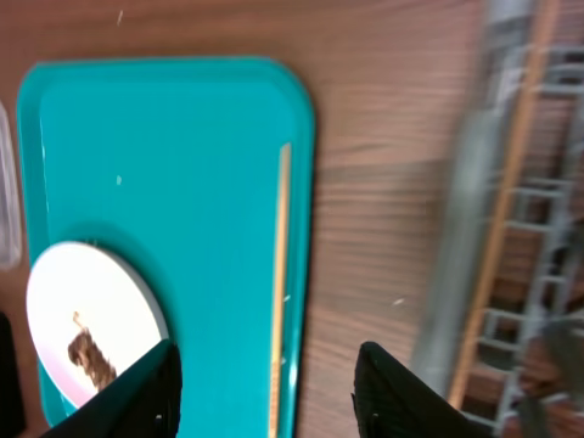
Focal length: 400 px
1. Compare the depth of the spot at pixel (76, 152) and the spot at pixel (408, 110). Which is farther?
The spot at pixel (76, 152)
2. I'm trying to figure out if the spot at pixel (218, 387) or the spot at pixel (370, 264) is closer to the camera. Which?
The spot at pixel (370, 264)
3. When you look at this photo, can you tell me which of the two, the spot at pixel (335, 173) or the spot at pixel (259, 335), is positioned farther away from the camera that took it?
The spot at pixel (259, 335)
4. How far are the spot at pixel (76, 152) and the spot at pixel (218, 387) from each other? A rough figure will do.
Around 253 mm
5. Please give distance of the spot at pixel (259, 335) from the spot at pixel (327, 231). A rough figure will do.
Around 104 mm
